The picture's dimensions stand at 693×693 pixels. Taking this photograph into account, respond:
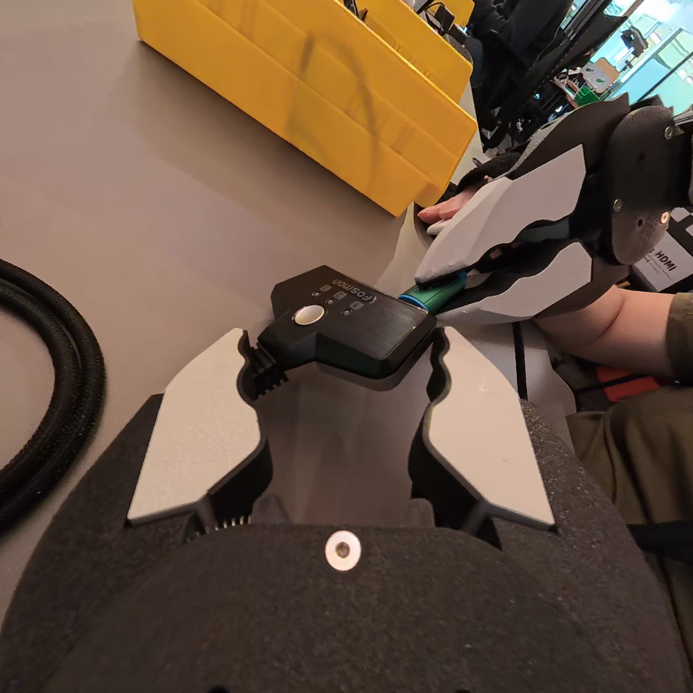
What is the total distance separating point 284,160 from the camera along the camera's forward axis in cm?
26.1

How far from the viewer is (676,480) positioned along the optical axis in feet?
0.871

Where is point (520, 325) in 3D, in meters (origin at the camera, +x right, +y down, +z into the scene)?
(0.191, -0.023, 0.320)

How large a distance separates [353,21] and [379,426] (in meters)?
0.270

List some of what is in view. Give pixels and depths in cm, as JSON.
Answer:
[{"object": "yellow plastic bins", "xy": [300, 94], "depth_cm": 24.1}, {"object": "black box-shaped HDMI switch", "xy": [348, 326], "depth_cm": 11.5}, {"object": "green metal-shelled plug", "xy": [431, 294], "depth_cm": 13.0}, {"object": "grey tabletop", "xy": [112, 195], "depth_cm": 16.7}]

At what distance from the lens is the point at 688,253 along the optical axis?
0.556m

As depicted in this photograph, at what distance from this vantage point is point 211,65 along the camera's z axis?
0.791 ft

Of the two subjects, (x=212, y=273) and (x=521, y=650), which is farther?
(x=212, y=273)

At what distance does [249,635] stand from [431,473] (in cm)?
4.6

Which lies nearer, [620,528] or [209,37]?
[620,528]

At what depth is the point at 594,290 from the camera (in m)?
0.159

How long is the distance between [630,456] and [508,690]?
0.388 m

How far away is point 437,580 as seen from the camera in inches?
1.81

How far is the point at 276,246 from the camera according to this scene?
20.8 cm

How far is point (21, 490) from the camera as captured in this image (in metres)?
0.096

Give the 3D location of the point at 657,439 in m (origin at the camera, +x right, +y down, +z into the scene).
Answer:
(0.314, 0.094, 0.293)

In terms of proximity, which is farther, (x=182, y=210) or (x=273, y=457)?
(x=182, y=210)

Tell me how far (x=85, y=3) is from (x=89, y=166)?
18.9 cm
